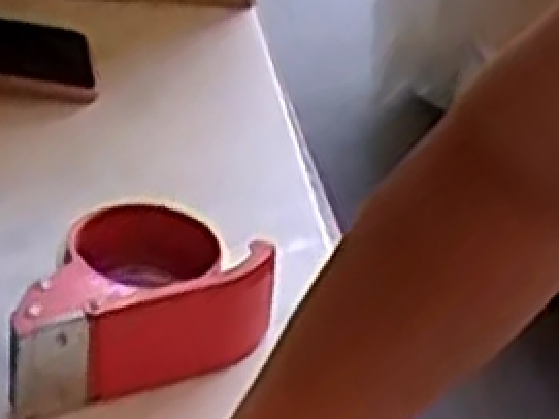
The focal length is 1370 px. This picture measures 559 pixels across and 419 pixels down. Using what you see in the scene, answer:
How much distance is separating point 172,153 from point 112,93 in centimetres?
5.6

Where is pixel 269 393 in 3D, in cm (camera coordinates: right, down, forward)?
(-0.3, 6.4, 47.3)

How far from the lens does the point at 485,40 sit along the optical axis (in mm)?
1879

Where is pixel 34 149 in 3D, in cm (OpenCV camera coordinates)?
(-15.3, -3.8, 84.7)

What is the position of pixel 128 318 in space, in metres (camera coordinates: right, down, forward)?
(-0.072, 0.052, 0.650)

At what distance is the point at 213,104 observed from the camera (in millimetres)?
898

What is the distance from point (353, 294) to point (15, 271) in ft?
1.068

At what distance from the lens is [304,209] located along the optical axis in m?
0.878

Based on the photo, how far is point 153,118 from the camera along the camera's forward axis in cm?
88.6

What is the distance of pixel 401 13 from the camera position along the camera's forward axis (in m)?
2.009

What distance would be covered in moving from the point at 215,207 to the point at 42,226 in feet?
0.457

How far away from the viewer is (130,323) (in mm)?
652

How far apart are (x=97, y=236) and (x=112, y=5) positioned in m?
0.294

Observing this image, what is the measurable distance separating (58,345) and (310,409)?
204mm

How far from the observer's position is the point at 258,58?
3.026 ft

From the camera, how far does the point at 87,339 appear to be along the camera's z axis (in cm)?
64.3

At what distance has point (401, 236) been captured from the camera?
0.464 meters
